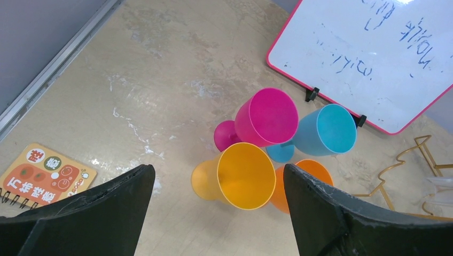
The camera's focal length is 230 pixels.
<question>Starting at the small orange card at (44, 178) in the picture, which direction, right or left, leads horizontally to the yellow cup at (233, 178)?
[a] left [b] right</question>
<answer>b</answer>
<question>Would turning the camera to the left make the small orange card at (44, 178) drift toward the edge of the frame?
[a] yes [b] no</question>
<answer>b</answer>
